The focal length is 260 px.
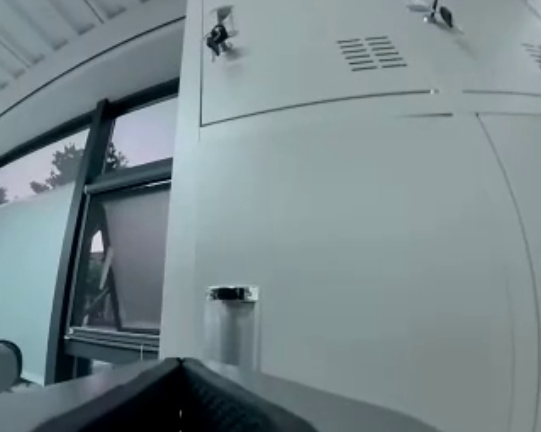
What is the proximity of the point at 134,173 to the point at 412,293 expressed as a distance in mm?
1223

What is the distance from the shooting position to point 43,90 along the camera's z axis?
119.2 centimetres

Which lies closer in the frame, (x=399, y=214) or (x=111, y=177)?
(x=399, y=214)

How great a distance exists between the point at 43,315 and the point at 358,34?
164.2cm

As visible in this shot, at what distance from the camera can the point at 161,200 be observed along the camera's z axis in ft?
3.761

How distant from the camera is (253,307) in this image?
0.626ft

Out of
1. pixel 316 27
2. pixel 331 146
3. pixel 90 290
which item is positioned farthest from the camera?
pixel 90 290

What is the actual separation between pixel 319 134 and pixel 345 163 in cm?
3.8

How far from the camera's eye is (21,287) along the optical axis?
1024 mm

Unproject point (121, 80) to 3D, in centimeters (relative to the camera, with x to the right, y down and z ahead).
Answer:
(-85.8, -86.8, 130.2)

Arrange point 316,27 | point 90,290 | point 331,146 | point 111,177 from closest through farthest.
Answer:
point 331,146, point 316,27, point 90,290, point 111,177

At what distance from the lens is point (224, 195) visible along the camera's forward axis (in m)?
0.231

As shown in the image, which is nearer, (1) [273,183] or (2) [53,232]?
(1) [273,183]

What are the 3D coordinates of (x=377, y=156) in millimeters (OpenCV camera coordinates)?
(94, -51, 229)

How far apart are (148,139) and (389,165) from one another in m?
1.420

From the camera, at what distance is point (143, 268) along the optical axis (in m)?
1.049

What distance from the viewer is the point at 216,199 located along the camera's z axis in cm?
23.0

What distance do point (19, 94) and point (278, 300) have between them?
2256 millimetres

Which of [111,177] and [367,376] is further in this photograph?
[111,177]

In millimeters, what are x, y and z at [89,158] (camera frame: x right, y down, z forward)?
(-996, -352, 1190)

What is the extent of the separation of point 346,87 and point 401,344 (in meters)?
0.238

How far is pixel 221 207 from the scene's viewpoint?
8.93 inches

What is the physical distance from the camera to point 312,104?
25.9 cm
